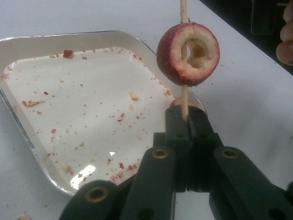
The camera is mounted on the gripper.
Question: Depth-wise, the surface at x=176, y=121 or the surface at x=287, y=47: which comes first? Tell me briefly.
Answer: Closer: the surface at x=176, y=121

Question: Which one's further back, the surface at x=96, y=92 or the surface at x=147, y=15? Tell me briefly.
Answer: The surface at x=147, y=15 is the more distant one.

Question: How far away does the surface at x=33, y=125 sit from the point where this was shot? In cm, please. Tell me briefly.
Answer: Around 14.6 cm.

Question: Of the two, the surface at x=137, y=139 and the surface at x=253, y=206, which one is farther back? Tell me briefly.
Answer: I think the surface at x=137, y=139.

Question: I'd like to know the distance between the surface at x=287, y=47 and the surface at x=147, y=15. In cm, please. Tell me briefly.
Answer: Around 24.3 cm, point to point.

